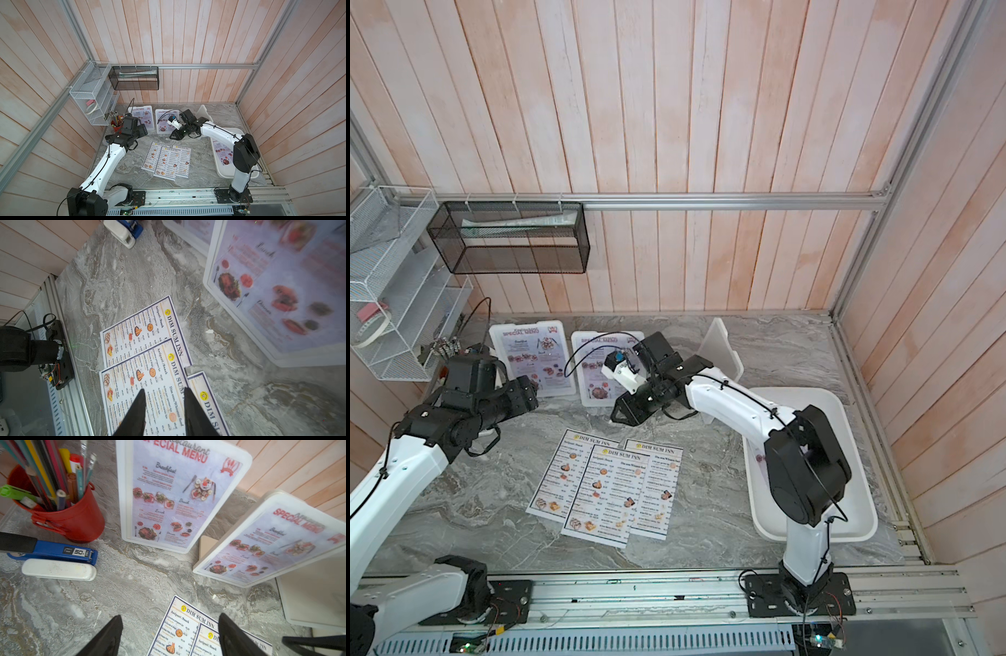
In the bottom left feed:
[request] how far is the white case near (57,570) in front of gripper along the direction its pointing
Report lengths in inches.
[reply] 4 inches.
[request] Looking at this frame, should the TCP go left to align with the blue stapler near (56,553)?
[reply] Yes.
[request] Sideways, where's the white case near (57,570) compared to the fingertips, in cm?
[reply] Left 20 centimeters.
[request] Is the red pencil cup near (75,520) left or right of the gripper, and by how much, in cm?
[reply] Left 15 centimeters.
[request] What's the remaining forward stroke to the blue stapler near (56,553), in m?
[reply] 0.13 meters.
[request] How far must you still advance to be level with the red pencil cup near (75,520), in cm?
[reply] 14 centimeters.
